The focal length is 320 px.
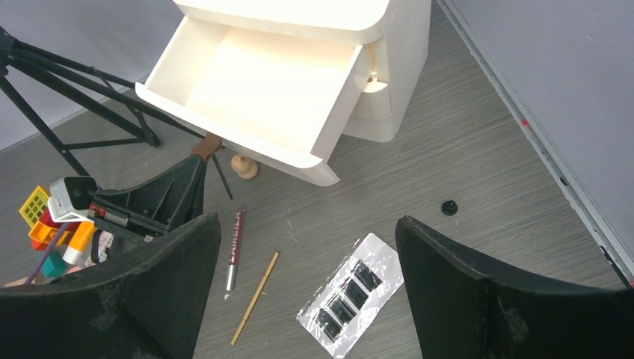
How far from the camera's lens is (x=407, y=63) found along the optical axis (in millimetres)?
435

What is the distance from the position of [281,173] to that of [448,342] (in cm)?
47.7

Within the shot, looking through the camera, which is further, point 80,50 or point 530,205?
point 80,50

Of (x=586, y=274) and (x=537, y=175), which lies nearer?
(x=586, y=274)

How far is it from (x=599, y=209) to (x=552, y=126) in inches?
5.19

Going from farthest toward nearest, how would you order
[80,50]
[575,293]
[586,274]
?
[80,50] > [586,274] > [575,293]

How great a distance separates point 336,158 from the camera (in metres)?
0.54

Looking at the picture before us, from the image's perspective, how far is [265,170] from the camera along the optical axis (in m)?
0.57

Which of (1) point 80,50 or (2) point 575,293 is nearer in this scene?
(2) point 575,293

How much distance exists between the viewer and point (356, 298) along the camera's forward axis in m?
0.46

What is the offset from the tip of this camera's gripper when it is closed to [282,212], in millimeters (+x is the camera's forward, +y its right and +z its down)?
(384, -47, 30)

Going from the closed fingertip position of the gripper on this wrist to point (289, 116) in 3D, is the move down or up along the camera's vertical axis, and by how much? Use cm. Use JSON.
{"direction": "up", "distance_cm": 10.0}

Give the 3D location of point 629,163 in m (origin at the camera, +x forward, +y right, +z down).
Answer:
(0.372, 0.367, -0.023)

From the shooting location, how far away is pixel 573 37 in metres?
0.37

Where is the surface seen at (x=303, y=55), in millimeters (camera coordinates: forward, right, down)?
(406, -13, -161)

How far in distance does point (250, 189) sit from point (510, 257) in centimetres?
40.4

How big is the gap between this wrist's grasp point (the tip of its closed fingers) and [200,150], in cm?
24.2

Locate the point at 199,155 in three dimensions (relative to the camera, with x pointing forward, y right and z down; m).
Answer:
(0.344, -0.120, -0.029)

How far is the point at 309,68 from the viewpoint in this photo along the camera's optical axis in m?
0.40

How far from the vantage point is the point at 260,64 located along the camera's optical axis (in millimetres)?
429

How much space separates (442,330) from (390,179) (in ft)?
1.36

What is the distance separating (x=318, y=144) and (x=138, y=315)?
250 mm

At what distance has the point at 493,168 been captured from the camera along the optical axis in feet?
1.52

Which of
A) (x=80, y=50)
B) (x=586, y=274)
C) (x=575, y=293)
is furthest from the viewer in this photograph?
(x=80, y=50)

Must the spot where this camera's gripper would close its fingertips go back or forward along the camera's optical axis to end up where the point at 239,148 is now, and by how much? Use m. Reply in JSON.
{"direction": "forward", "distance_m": 0.211}

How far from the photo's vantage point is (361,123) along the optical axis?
1.584ft

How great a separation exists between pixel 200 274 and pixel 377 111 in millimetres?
355
